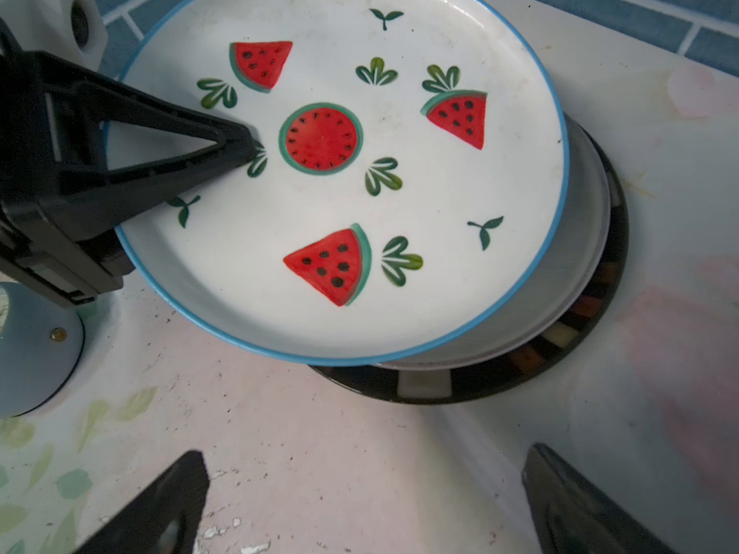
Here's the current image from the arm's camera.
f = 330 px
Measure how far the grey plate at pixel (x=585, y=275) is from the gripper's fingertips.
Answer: approximately 5.5 inches
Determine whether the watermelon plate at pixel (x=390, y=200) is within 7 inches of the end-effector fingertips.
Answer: yes
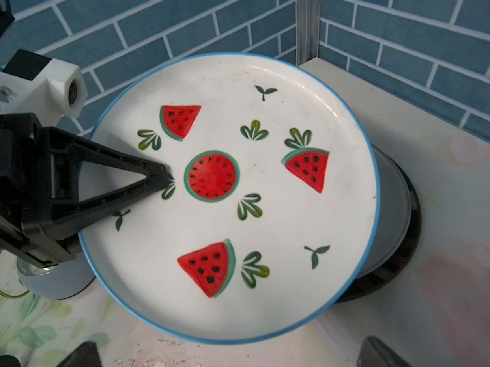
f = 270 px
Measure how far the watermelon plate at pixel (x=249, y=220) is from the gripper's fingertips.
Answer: approximately 4.0 inches
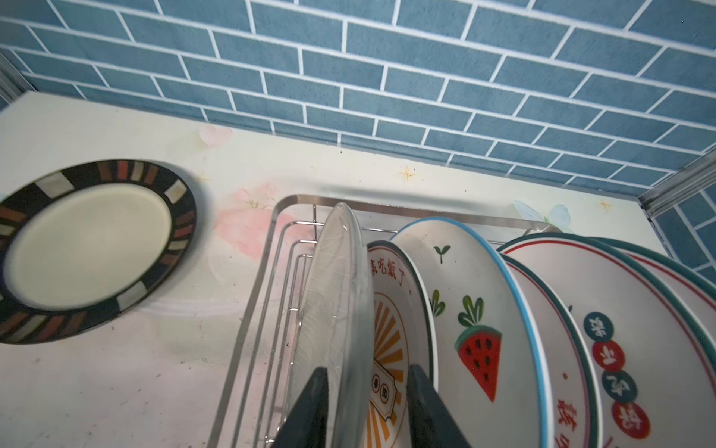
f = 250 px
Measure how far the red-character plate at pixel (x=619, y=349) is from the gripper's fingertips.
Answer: approximately 7.1 inches
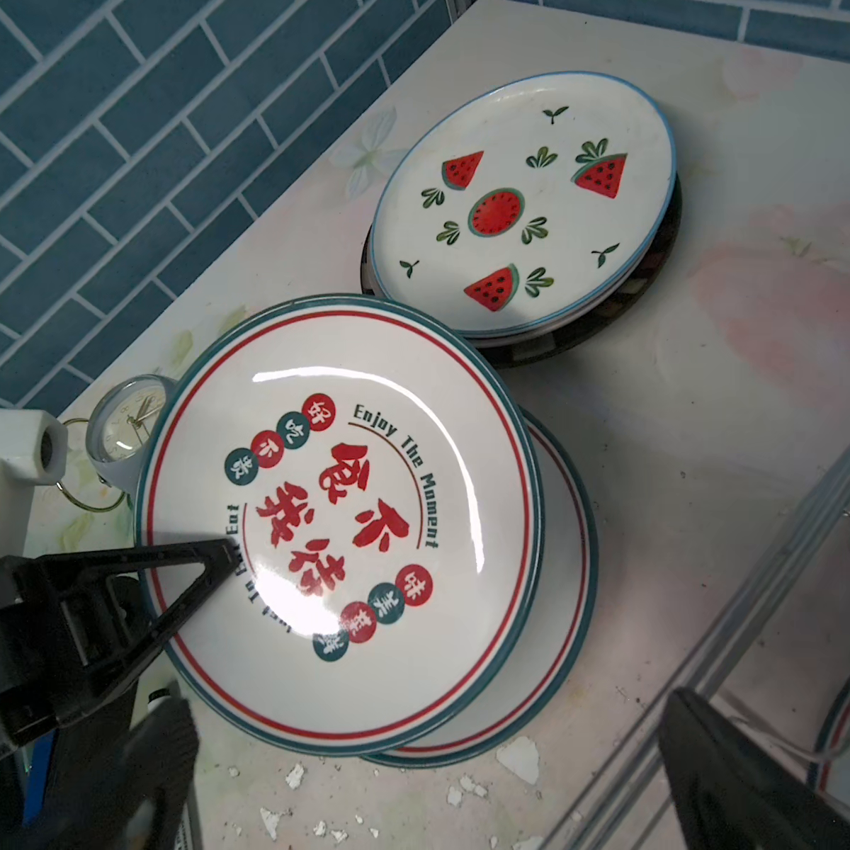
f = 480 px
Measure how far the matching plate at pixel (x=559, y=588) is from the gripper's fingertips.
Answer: approximately 6.5 inches
